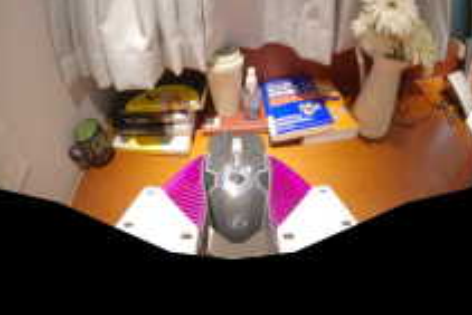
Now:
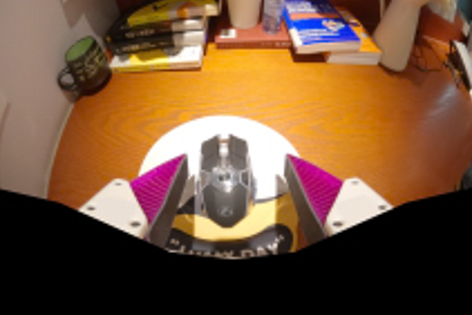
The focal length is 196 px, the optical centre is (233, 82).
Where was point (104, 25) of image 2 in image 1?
[105, 104]
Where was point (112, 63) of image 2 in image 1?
[115, 143]
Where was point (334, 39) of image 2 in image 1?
[308, 124]
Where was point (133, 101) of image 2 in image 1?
[133, 180]
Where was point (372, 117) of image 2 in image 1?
[341, 192]
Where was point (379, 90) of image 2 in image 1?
[353, 164]
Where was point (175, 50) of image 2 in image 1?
[167, 138]
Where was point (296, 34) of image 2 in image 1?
[272, 123]
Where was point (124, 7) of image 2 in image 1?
hidden
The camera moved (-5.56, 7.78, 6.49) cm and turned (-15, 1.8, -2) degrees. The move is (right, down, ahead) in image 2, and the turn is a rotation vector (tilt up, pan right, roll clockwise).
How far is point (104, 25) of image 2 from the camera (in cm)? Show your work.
Match in image 1: (105, 104)
Lens distortion: too large to triangulate
Depth by eye ≈ 43.6 cm
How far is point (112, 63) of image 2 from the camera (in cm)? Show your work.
Match in image 1: (115, 143)
Lens distortion: too large to triangulate
Depth by eye ≈ 38.3 cm
